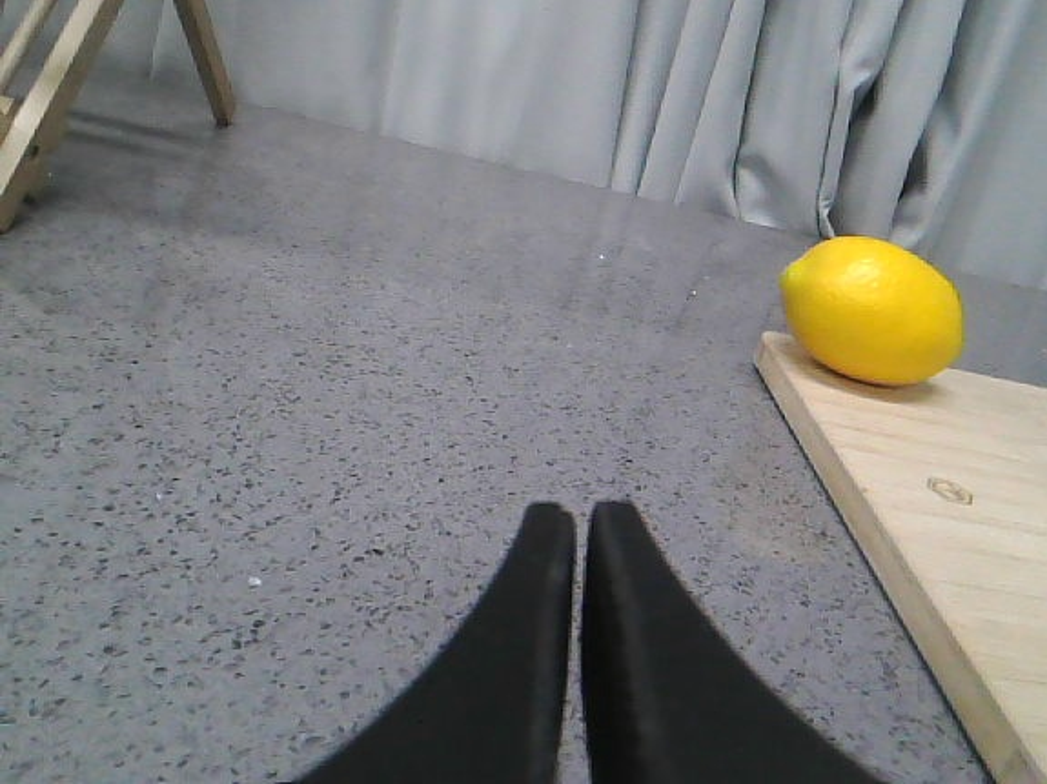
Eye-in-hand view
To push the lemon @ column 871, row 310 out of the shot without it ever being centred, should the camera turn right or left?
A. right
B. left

B.

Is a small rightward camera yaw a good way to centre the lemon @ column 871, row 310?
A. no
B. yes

B.

